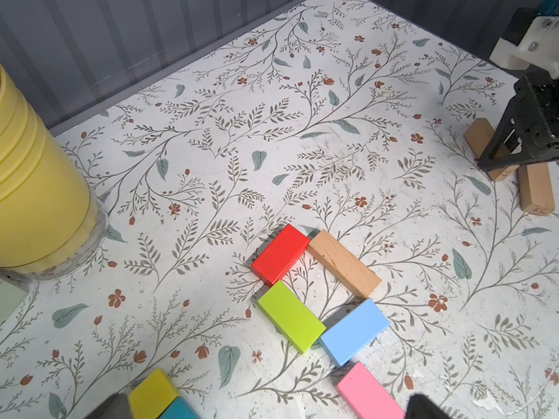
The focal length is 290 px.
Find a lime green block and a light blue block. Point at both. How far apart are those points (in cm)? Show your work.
Lime green block: at (291, 316), depth ~ 26.6 cm
Light blue block: at (355, 330), depth ~ 26.1 cm
Offset across the image ~ 5.7 cm
Depth offset = 26.6 - 26.1 = 0.5 cm
Total distance = sqrt(offset across the image**2 + depth offset**2) = sqrt(5.7**2 + 0.5**2) = 5.7 cm
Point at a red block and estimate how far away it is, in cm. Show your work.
Location: (281, 253)
Edge pixels: (260, 278), (301, 232)
Apparent span = sqrt((301 - 260)**2 + (278 - 232)**2) = 62 px
True span ~ 6.3 cm
Distance = focal length * true span / apparent span = 290 * 6.3 / 62 = 29.5 cm
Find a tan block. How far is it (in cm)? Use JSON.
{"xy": [344, 263], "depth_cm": 29.0}
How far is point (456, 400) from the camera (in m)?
0.250
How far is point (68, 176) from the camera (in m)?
0.251
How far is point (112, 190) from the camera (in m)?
0.345
